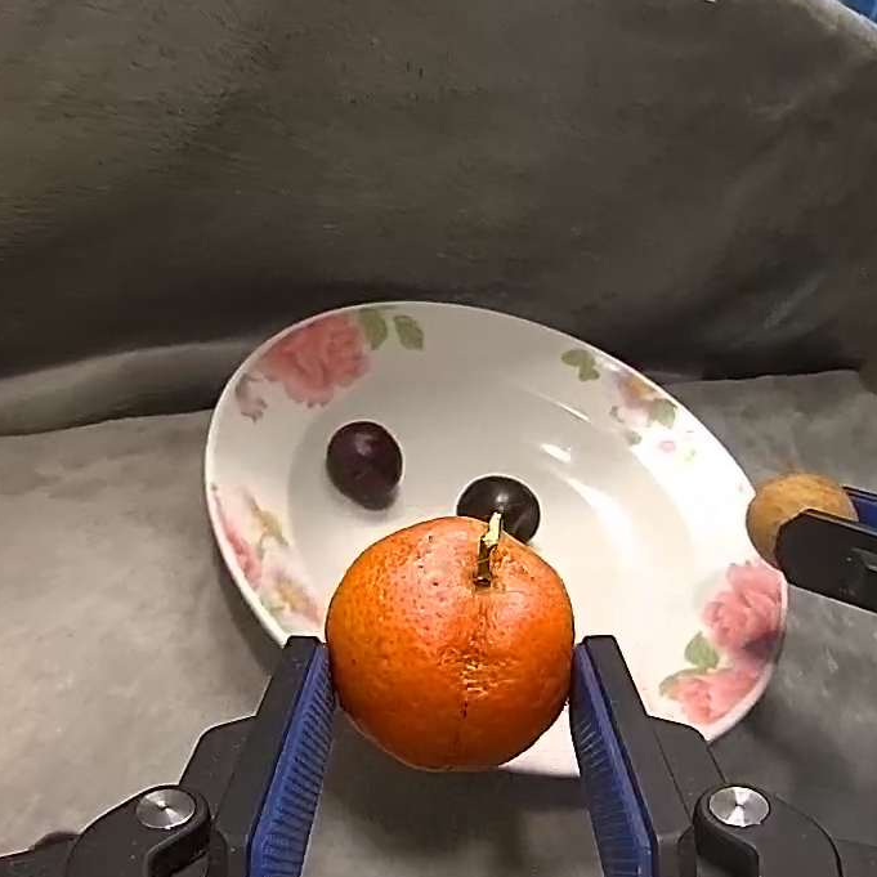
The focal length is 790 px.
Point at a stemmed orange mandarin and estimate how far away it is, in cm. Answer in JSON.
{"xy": [448, 645], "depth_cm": 10.6}
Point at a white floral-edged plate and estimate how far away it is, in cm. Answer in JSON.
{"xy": [603, 424], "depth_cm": 28.3}
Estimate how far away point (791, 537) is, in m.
0.177
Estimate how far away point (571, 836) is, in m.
0.182
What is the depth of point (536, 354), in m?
0.291
